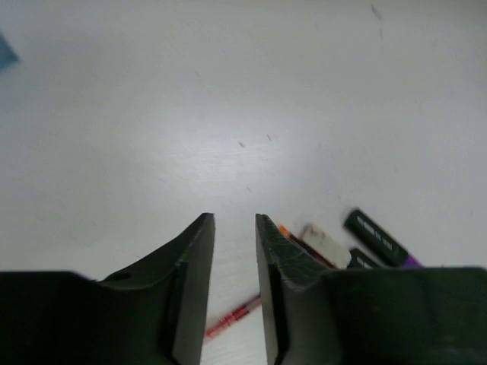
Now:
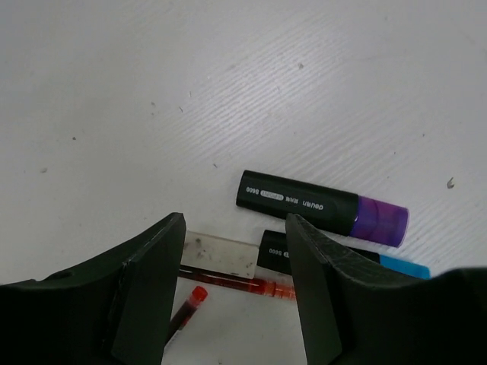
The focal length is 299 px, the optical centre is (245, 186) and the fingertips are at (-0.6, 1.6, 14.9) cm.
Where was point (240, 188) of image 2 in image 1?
[354, 216]
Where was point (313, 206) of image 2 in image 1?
[387, 244]
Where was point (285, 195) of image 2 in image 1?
[375, 231]
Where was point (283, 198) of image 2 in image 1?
[374, 232]
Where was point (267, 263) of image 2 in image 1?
[353, 266]
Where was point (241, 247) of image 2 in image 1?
[342, 250]
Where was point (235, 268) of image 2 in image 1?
[337, 260]
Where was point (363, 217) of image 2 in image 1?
[408, 263]
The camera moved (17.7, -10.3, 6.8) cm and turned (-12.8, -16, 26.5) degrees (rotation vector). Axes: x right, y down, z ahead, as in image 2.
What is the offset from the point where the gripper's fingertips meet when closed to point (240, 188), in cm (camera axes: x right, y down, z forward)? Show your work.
Match in image 1: (354, 216)
Lens distortion: small
Corrected for the turn = (354, 216) rotated by (12.8, 16, -26.5) degrees = (449, 67)
Shift in x = 449 - 240 = 209 px
Pixels from centre = 449 - 245 = 204 px
Depth = (focal length × move right - pixels from centre × move ahead) / shift = (299 × 17.7 - 204 × 6.8) / 209 = (5292.3 - 1387.2) / 209 = 3905.1 / 209 = 18.7 cm
Right of the camera = (x - centre x) × depth / focal length = (240 - 245) × 18.7 / 299 = -0.3 cm
Down from the camera = (y - centre y) × depth / focal length = (188 - 186) × 18.7 / 299 = 0.1 cm
Offset = (right, down, depth) - fingertips = (-0.3, 0.1, 18.7) - (-0.6, 1.6, 14.9) = (0.3, -1.5, 3.8) cm
Is that point where the fingertips would close? no
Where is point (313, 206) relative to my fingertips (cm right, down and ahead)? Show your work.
Match in image 1: (387, 244)
Lens distortion: small
Corrected for the turn = (387, 244) rotated by (12.8, 16, -26.5) degrees = (505, 77)
Shift in x = 505 - 313 = 192 px
Pixels from centre = 505 - 245 = 260 px
Depth = (focal length × move right - pixels from centre × move ahead) / shift = (299 × 17.7 - 260 × 6.8) / 192 = (5292.3 - 1768) / 192 = 3524.3 / 192 = 18.4 cm
Right of the camera = (x - centre x) × depth / focal length = (313 - 245) × 18.4 / 299 = 4.2 cm
Down from the camera = (y - centre y) × depth / focal length = (206 - 186) × 18.4 / 299 = 1.2 cm
Offset = (right, down, depth) - fingertips = (4.2, 1.2, 18.4) - (-0.6, 1.6, 14.9) = (4.8, -0.4, 3.5) cm
Is that point where the fingertips would close? no
